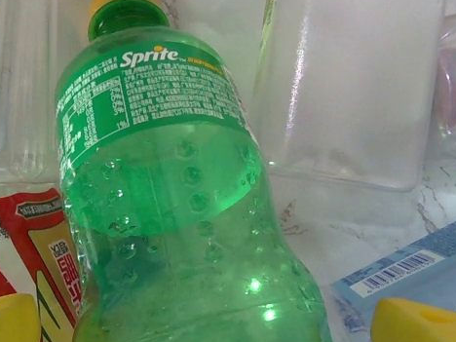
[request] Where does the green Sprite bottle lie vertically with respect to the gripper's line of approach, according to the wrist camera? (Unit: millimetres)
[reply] Up: 15 millimetres.
